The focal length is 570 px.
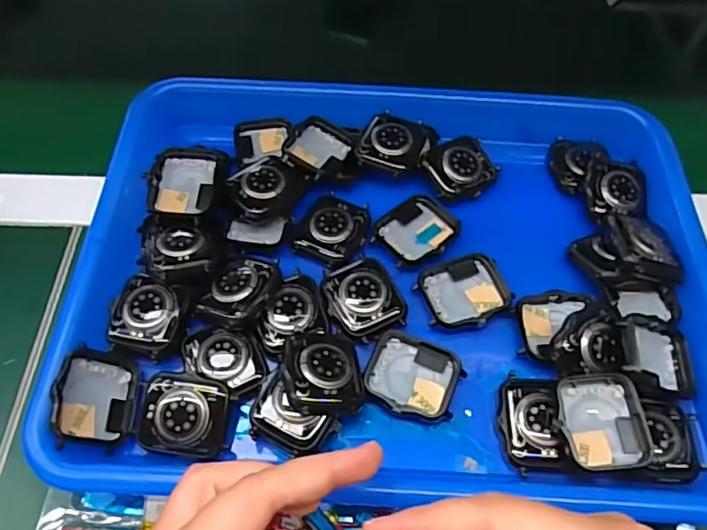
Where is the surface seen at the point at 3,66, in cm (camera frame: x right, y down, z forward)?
(-81.4, -46.0, 129.6)

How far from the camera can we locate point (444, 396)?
274 mm

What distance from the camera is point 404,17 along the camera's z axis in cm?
108.2

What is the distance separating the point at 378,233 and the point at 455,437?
116mm

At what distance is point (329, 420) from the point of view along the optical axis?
25.4cm

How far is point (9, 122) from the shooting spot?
451 millimetres

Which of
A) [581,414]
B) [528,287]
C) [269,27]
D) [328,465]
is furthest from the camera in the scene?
[269,27]

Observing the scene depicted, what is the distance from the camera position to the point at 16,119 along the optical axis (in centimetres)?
45.8

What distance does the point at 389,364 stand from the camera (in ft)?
0.923

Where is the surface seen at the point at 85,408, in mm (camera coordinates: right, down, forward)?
(-123, 66, 258)

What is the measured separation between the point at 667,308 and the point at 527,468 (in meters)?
0.119

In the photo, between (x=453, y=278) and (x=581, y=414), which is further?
(x=453, y=278)

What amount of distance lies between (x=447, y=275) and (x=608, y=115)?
158 mm

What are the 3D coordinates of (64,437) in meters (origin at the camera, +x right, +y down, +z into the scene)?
(-0.127, 0.076, 0.246)

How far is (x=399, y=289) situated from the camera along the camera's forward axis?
0.302 metres

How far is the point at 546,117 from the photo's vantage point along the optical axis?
382 mm

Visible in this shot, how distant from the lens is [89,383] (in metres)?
0.263

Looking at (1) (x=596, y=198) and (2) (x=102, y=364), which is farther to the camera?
(1) (x=596, y=198)

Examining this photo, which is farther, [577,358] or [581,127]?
[581,127]

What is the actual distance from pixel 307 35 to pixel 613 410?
110.8cm

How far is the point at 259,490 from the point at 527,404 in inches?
5.37

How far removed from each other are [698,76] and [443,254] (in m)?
1.782

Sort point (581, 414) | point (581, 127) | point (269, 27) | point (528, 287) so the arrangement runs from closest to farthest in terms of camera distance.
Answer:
point (581, 414)
point (528, 287)
point (581, 127)
point (269, 27)
